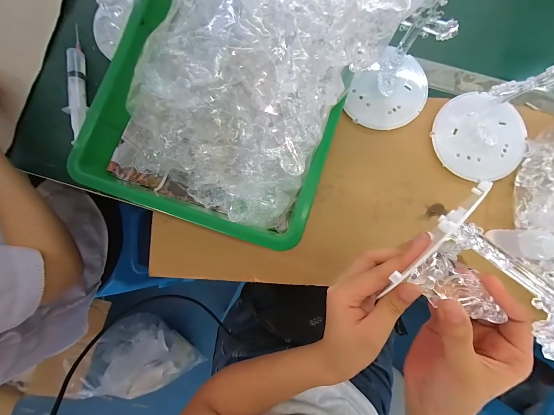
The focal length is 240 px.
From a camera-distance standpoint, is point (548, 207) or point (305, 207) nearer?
point (305, 207)

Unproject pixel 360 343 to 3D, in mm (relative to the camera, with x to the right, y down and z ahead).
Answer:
(67, 109, 192)

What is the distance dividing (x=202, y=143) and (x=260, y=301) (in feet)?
0.989

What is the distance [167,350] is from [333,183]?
961 mm

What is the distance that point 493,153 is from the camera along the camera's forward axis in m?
0.343

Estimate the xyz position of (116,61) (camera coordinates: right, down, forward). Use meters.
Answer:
(-0.184, -0.167, 0.277)

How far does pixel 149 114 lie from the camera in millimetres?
295

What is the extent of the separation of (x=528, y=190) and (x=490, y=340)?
265 millimetres

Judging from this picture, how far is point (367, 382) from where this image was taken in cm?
43.5

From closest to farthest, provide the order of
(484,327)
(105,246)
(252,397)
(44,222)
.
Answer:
(484,327), (252,397), (44,222), (105,246)

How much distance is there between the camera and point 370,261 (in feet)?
0.667

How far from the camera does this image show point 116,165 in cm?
30.6

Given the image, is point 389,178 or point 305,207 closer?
point 305,207

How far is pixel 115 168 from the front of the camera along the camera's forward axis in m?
0.306

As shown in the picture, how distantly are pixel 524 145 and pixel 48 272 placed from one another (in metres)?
0.678

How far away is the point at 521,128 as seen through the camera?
34.4cm

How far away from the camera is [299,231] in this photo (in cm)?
26.2

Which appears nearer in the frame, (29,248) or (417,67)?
(29,248)

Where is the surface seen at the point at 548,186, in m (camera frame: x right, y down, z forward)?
(0.360, -0.028, 0.320)

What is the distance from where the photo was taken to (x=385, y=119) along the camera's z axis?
13.87 inches

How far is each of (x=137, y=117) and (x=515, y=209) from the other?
0.519 m

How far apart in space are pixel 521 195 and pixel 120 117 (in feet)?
1.787

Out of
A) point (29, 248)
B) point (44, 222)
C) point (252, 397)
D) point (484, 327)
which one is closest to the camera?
point (484, 327)
